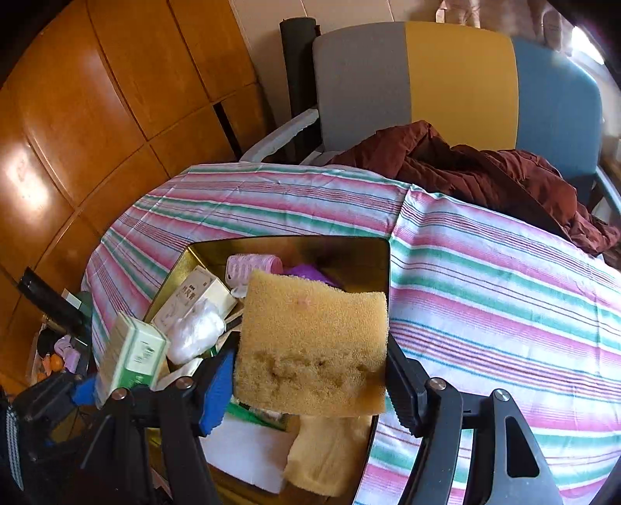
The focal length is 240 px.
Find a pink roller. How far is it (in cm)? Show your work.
Location: (240, 265)
Endpoints: (225, 273), (281, 260)
Apparent size = √((281 - 225)² + (273 - 260)²) = 57 px
Real size ≈ 7.2 cm
Distance = focal length · real size / apparent size = 240 · 7.2 / 57 = 30.3 cm
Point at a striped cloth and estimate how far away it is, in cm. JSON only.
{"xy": [495, 302], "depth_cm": 20.6}
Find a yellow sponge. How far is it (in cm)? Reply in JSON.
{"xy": [311, 355], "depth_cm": 9.4}
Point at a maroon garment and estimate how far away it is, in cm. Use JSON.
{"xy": [399, 146], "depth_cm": 41.7}
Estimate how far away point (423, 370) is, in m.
0.085
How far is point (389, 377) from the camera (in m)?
0.092
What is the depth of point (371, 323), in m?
0.099
